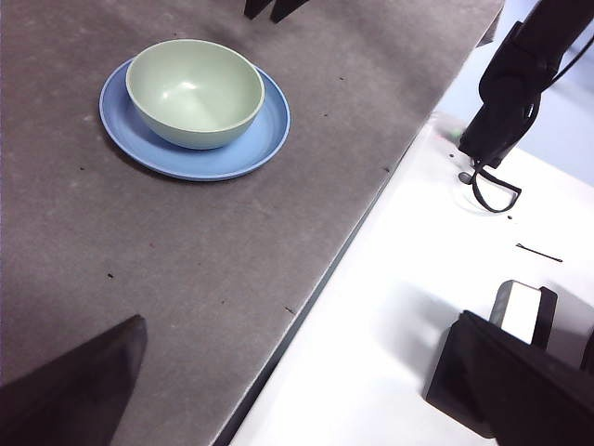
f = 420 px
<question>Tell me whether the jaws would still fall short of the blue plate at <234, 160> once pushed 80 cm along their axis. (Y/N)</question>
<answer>N</answer>
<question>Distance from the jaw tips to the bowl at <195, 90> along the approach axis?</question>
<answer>About 40.4 cm</answer>
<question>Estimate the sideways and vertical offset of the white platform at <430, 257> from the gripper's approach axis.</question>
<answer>13.3 cm to the right, then 12.1 cm down</answer>
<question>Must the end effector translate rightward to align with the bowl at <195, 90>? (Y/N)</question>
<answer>N</answer>
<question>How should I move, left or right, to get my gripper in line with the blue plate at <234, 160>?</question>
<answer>Left</answer>
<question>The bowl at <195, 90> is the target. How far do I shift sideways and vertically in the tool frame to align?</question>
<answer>12.6 cm to the left, then 4.4 cm up</answer>
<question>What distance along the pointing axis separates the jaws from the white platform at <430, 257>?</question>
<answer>About 30.3 cm</answer>
